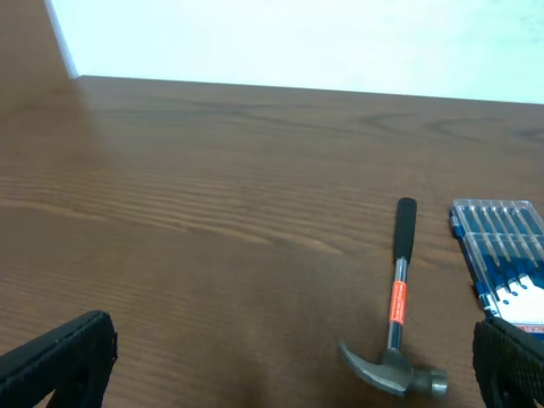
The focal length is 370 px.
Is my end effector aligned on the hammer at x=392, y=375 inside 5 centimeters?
no

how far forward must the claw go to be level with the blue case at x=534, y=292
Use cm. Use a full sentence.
For the fingertips to be even with the blue case at x=534, y=292, the arm must advance 13.8 centimeters.

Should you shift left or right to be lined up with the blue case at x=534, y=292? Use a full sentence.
To reach the blue case at x=534, y=292, the hand has to go right.

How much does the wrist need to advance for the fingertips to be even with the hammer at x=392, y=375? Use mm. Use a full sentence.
The along-axis distance from the fingertips to the hammer at x=392, y=375 works out to 76 millimeters.

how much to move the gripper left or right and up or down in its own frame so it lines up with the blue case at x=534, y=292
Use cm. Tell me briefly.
Move 17.2 centimeters right and 10.1 centimeters down.

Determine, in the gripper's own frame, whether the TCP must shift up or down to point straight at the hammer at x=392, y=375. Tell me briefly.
Move down.

